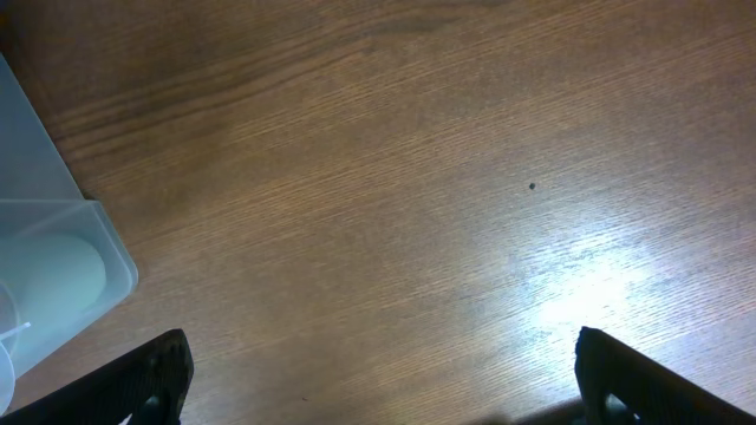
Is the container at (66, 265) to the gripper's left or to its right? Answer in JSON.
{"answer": "left"}
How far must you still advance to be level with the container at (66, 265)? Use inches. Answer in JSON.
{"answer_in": 6.2}
